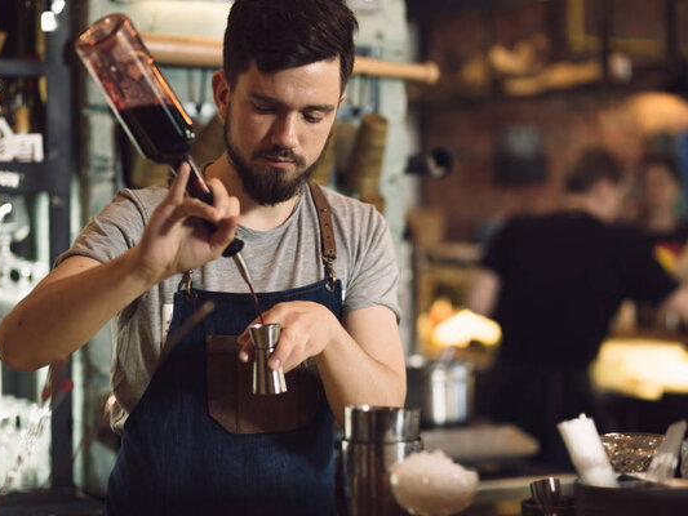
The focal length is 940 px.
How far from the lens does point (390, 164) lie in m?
3.13

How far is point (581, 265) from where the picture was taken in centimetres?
421

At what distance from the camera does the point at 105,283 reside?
4.61 feet

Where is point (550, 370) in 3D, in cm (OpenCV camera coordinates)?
(96, 53, 440)

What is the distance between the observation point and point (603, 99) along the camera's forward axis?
6936mm

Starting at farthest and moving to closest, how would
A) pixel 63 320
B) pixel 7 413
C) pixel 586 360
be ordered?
pixel 586 360
pixel 7 413
pixel 63 320

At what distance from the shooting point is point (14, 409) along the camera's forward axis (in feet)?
8.34

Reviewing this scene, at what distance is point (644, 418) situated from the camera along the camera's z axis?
4515mm

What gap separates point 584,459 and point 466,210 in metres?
6.57

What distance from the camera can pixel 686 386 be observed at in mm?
5095

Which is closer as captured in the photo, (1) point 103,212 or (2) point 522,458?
(1) point 103,212

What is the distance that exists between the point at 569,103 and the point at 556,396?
134 inches

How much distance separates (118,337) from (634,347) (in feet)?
14.5

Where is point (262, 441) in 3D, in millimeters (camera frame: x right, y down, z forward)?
(-148, 336, 1714)

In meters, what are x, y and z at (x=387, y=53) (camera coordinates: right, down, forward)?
(0.14, -0.68, 3.11)

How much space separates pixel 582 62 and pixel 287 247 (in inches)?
197

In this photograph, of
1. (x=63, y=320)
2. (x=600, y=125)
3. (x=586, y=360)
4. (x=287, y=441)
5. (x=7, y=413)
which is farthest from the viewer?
(x=600, y=125)

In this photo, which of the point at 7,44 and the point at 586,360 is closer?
the point at 7,44

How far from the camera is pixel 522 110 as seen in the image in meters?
7.45

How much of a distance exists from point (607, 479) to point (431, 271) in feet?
19.0

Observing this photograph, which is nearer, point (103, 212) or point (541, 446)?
point (103, 212)

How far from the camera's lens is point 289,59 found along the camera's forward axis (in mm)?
1567

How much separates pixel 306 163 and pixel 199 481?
0.60 meters
